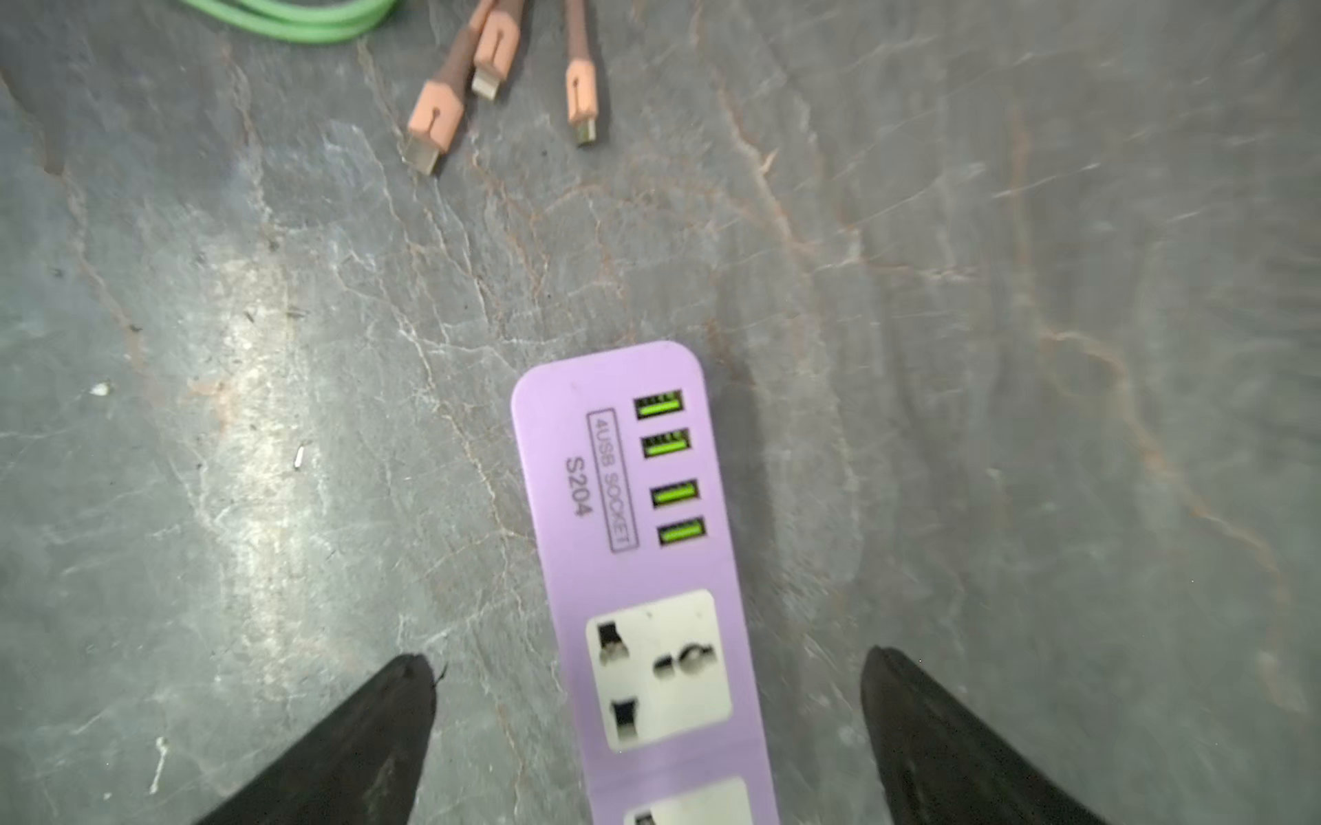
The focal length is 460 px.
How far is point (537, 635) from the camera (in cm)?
14.6
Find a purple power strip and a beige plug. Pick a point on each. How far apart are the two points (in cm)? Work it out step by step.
Purple power strip: at (607, 565), depth ~ 11.7 cm
Beige plug: at (497, 44), depth ~ 13.2 cm
Gap in the image plane ~ 13.9 cm
Depth gap = 13.2 - 11.7 = 1.5 cm
Total distance = sqrt(gap in the image plane**2 + depth gap**2) = sqrt(13.9**2 + 1.5**2) = 14.0 cm
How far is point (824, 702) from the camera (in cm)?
16.0
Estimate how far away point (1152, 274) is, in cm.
17.1
